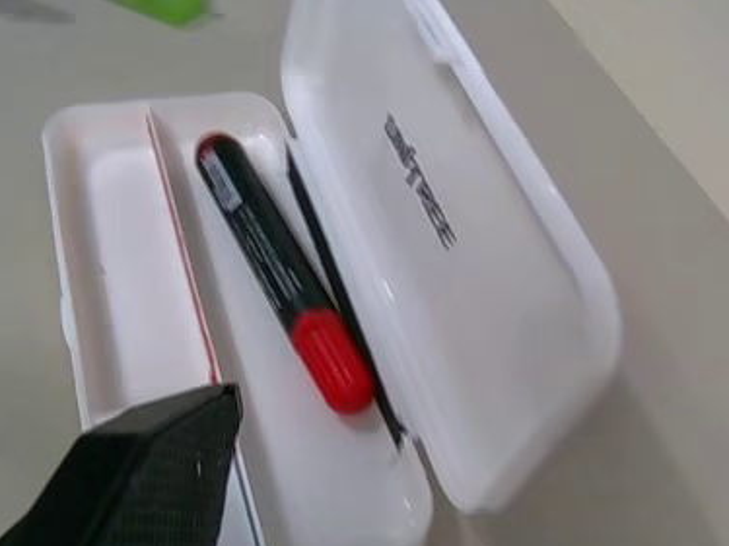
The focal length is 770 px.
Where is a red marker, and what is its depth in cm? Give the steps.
Location: (317, 331)
Edges: (261, 285), (305, 261)
Span in pixels = sqrt((305 - 261)^2 + (285 - 261)^2) = 50 px
Actual span: about 1.7 cm
Depth = focal length * actual span / span in pixels = 770 * 1.7 / 50 = 26.2 cm
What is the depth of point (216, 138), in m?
0.285
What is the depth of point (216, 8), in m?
0.367
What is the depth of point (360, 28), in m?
0.249
